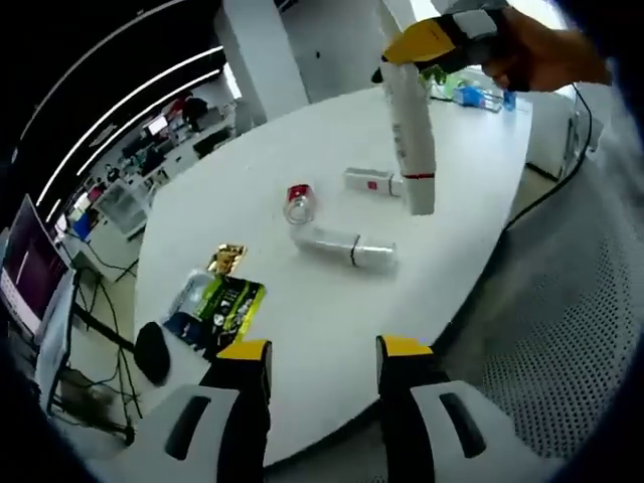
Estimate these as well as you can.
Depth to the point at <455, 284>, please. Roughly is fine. Looks like 0.19 metres.
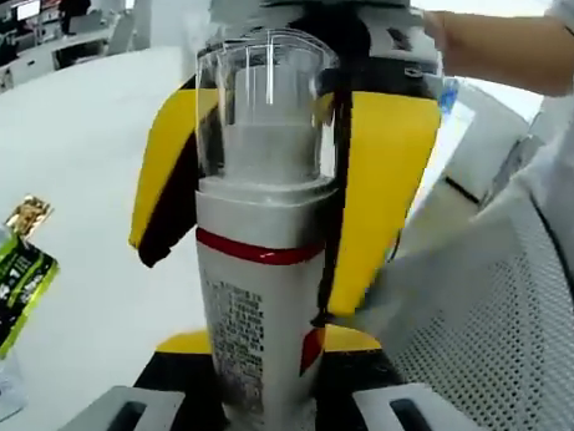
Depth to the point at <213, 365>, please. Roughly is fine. Looks like 0.07 metres.
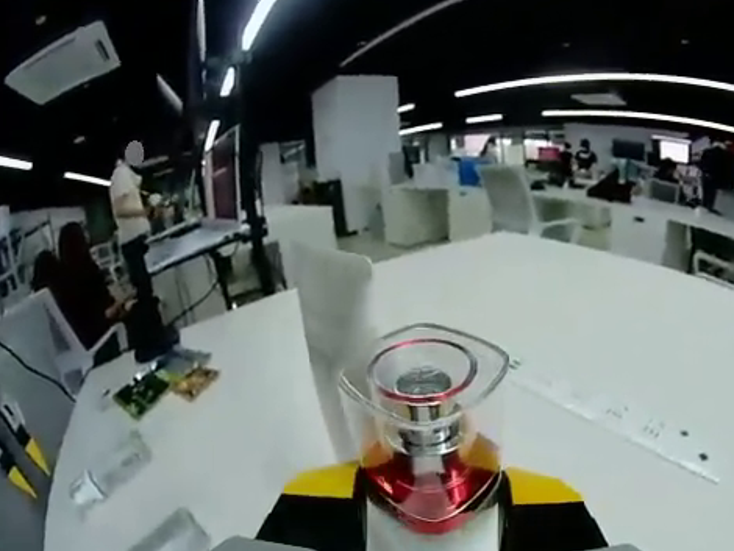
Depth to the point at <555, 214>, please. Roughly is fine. Looks like 2.25 metres.
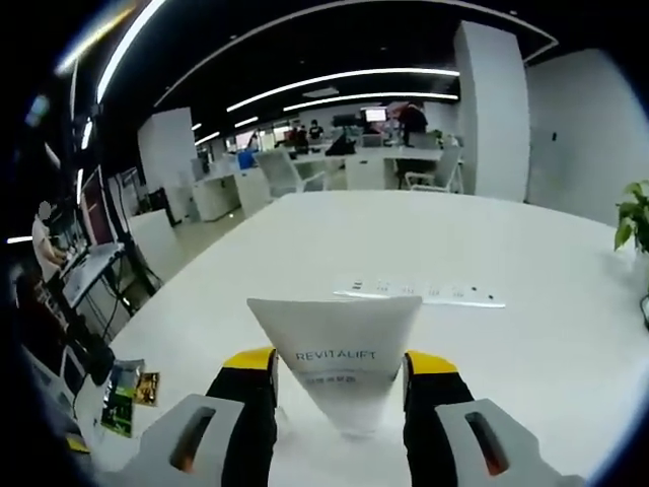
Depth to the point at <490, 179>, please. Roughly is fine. Looks like 1.88 metres.
